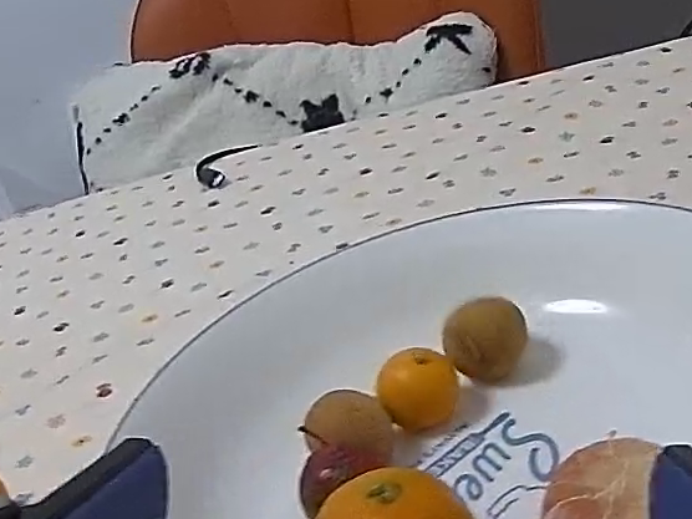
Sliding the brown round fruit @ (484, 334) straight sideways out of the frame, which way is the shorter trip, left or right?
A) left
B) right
B) right
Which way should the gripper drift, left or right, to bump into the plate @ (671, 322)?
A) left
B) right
B) right
